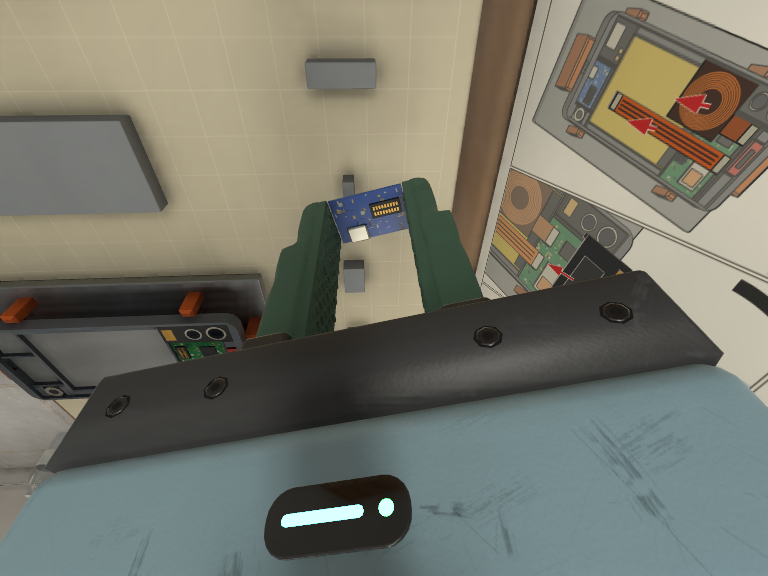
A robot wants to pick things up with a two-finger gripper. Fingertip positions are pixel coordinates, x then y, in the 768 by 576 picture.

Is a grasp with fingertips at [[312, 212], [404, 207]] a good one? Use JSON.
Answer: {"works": false, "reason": "misses"}

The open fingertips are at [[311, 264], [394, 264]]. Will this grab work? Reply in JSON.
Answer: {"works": true}

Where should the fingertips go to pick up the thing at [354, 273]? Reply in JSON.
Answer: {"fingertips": [[327, 273], [380, 271]]}

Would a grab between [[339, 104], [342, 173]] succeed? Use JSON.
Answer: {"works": false, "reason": "misses"}

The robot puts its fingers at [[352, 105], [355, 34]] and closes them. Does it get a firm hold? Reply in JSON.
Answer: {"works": true}

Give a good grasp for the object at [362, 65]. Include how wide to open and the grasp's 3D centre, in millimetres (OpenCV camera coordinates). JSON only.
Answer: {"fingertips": [[338, 24], [343, 112]], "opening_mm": 33, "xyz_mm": [-19, -96, 157]}

